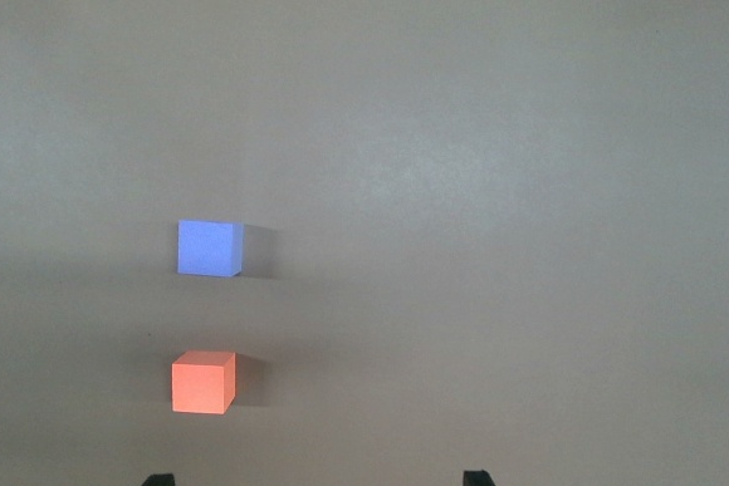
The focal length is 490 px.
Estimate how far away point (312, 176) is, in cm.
58.8
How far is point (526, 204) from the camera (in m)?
0.593
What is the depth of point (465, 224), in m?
0.598
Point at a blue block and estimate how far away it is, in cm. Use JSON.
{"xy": [211, 245], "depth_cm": 54.6}
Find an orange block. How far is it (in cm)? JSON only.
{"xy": [202, 376], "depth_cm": 57.6}
